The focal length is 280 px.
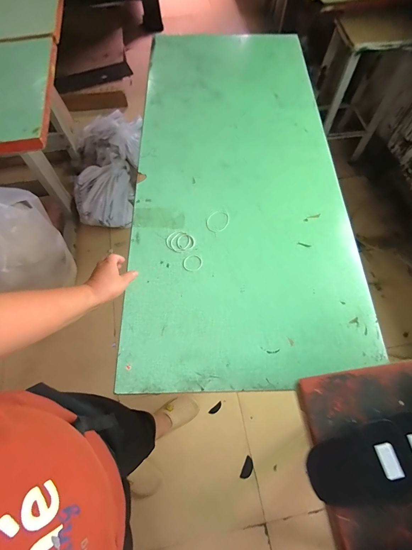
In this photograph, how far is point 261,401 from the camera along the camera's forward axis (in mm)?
1167

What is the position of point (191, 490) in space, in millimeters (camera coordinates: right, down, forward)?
(-56, 819, 1070)

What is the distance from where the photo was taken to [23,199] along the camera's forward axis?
111.4 centimetres

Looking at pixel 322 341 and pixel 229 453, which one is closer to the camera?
pixel 322 341

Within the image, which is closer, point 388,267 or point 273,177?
point 273,177

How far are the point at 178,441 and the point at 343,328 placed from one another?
2.887ft

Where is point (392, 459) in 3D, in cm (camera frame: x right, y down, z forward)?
(26.2, 25.9, 39.3)

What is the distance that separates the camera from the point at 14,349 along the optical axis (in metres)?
0.386

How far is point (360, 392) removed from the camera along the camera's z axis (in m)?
0.441

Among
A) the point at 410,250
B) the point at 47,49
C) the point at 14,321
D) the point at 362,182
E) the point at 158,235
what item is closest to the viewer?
the point at 14,321

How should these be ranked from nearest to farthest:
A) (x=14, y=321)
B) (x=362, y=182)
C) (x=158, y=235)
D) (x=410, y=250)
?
(x=14, y=321) < (x=158, y=235) < (x=410, y=250) < (x=362, y=182)

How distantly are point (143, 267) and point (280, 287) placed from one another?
0.995 ft

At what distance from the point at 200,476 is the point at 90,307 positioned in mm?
962

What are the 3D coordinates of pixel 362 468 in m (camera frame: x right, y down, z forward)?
(0.222, 0.275, 0.398)

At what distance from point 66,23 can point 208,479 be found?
2.785 metres

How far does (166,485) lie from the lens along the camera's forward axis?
107.7 centimetres

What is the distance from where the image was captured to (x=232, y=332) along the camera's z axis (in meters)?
0.566

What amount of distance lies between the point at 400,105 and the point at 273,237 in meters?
1.368

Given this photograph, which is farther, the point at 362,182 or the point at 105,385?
the point at 362,182

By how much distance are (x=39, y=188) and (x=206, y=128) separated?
1102mm

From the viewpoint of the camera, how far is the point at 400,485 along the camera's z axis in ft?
1.255

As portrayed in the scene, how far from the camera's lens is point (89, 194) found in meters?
1.470

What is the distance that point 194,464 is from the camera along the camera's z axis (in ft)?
3.618
